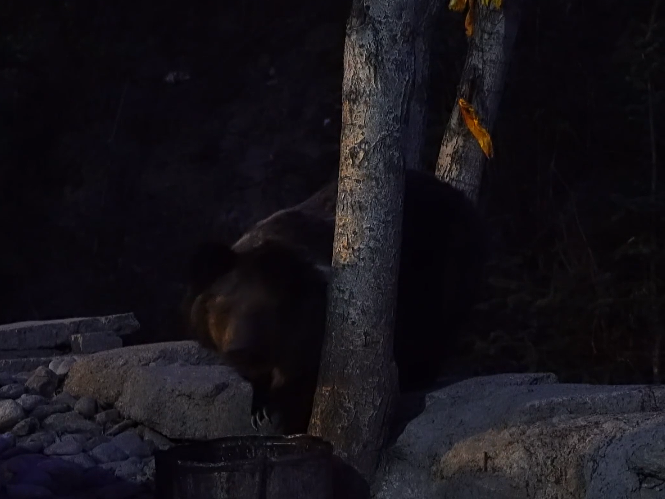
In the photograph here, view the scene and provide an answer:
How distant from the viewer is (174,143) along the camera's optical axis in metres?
9.41

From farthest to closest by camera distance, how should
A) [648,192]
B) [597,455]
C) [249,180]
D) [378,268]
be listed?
[249,180]
[648,192]
[378,268]
[597,455]

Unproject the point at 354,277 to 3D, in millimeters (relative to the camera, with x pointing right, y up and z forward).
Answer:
(72, -91, 3176)

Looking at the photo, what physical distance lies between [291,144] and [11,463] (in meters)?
5.72

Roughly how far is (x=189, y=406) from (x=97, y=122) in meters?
5.99

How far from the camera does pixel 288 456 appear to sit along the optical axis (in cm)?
292

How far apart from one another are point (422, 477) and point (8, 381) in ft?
7.65

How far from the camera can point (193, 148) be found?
30.8 ft

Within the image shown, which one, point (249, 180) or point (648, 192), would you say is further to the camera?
point (249, 180)

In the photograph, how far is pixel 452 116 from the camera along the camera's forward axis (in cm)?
524

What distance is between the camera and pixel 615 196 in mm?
6248

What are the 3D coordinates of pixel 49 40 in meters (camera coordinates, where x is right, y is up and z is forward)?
(-2.64, 1.96, 9.03)

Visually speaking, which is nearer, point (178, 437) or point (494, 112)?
point (178, 437)

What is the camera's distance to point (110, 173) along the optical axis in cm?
934

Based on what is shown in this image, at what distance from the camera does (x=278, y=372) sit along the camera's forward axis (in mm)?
3691

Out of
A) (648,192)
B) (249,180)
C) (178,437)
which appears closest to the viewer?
(178,437)

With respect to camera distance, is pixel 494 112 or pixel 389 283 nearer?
pixel 389 283

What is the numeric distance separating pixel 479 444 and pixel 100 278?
6662 millimetres

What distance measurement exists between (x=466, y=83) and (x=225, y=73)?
473 cm

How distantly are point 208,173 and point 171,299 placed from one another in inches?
50.0

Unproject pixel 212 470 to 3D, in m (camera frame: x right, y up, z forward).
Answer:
(-0.35, -0.64, 2.81)

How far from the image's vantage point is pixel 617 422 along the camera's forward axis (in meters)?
2.68

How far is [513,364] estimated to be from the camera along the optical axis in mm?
6736
